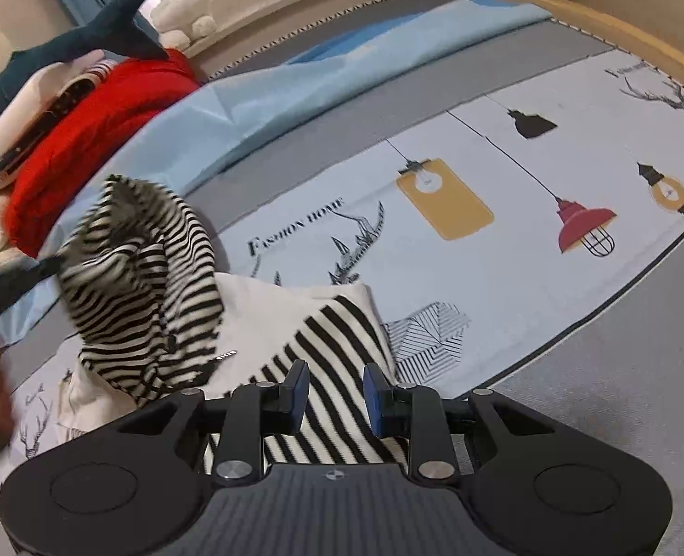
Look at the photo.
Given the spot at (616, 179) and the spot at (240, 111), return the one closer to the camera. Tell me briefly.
Closer: the spot at (616, 179)
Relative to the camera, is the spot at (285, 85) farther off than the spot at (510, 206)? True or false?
true
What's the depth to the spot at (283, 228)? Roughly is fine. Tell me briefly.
Around 39 centimetres.
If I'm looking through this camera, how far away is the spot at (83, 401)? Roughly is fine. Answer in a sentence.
It's roughly 35 centimetres from the lens.
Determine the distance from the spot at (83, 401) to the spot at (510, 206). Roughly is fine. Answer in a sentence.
They're about 57 centimetres apart.
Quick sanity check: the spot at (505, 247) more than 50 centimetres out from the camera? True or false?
false
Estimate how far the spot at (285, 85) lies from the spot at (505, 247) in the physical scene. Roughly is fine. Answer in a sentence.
My estimate is 46 centimetres.
